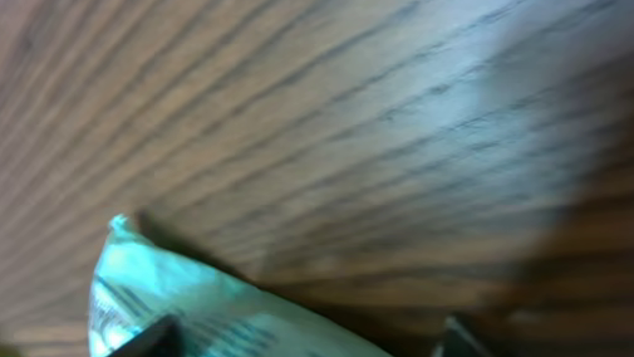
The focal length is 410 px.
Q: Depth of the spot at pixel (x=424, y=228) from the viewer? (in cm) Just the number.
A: 9.4
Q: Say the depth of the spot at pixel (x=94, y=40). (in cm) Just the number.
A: 13.5
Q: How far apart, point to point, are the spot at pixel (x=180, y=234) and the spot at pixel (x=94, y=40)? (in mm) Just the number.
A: 71
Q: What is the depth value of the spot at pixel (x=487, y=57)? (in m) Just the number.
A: 0.081
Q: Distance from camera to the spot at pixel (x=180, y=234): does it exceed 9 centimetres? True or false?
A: True
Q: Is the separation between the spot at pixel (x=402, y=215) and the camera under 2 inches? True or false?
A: False
